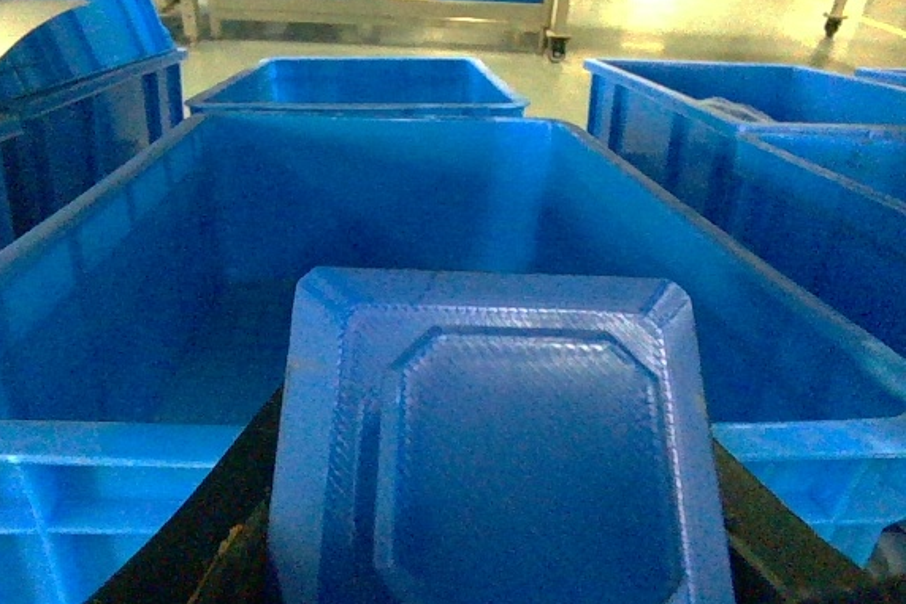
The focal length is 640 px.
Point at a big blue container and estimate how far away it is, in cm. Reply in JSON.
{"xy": [45, 346], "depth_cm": 26.6}
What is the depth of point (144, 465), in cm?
14.9
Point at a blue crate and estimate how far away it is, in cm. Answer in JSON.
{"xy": [298, 84], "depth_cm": 95.8}
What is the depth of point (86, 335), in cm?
30.4
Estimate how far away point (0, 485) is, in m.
0.159
